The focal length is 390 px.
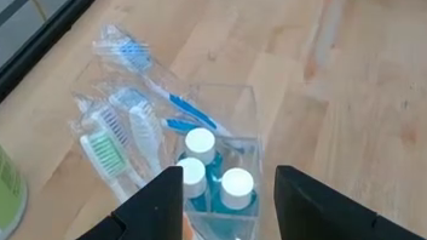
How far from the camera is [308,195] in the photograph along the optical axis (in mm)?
86

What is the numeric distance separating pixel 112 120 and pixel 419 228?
11.48 inches

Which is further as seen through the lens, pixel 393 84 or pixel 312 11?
pixel 312 11

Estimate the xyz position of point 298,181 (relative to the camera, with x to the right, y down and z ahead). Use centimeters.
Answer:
(2.0, 1.4, 9.5)

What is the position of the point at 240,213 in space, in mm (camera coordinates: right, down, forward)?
(18, 66, 280)

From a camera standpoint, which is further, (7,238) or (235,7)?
(235,7)

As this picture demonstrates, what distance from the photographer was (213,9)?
538mm

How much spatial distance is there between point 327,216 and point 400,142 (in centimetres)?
37.5

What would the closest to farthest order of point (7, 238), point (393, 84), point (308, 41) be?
point (7, 238), point (393, 84), point (308, 41)

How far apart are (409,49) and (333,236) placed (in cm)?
48.4

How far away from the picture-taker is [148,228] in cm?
6.9

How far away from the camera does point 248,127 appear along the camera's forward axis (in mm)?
419

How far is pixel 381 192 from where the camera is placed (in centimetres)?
37.6

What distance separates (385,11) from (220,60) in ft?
0.79

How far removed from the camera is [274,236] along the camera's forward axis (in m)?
0.35

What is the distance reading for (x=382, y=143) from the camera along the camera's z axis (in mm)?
409

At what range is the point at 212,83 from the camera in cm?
45.7

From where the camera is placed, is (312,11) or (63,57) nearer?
(63,57)

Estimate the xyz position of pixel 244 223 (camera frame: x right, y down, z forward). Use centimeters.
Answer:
(2.2, 7.5, 28.9)

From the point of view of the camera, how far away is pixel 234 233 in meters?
0.29

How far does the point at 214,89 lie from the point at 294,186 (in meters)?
0.36

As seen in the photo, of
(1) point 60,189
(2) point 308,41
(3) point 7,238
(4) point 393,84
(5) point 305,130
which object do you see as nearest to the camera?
(3) point 7,238

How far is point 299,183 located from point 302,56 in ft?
1.35
